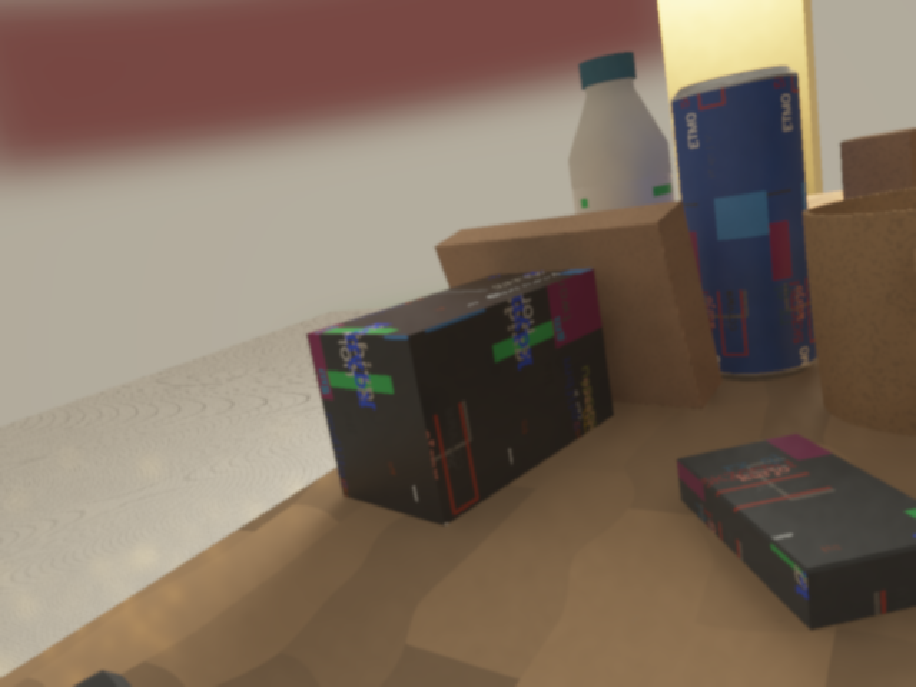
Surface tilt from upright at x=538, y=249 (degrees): 14
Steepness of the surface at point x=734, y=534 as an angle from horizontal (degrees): 90
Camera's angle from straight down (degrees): 78
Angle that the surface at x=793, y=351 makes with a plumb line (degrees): 0
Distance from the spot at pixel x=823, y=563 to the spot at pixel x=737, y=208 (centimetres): 18.4
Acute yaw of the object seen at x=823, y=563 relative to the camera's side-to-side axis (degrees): 84
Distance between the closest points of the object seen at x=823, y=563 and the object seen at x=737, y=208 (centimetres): 9.7
